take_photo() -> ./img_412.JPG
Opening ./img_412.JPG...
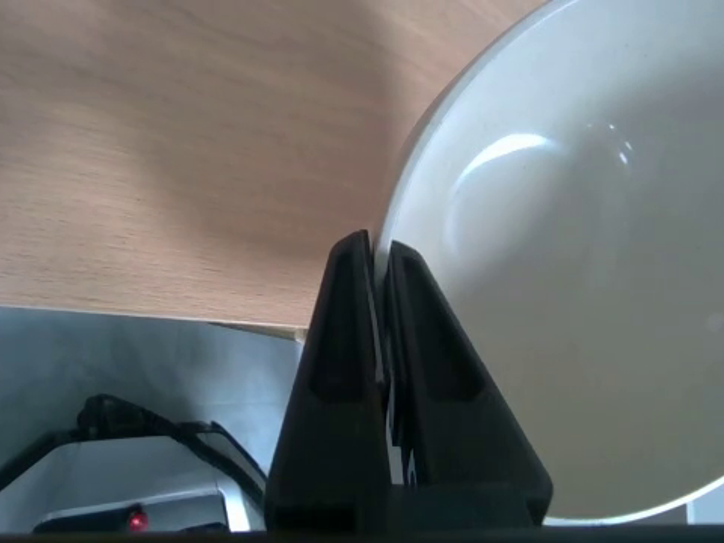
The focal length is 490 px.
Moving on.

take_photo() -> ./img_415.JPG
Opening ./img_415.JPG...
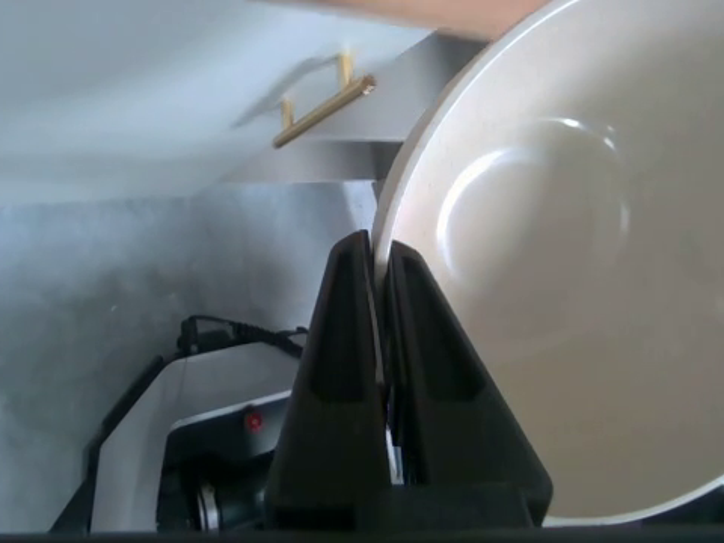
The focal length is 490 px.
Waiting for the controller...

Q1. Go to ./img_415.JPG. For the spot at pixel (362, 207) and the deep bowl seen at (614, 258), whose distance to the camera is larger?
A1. The spot at pixel (362, 207).

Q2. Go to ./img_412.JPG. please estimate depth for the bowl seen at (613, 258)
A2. 7.2 inches.

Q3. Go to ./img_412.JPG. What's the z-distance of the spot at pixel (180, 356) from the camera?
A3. 36.8 inches.

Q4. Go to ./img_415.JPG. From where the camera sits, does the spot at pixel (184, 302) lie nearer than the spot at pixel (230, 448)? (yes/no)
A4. No.

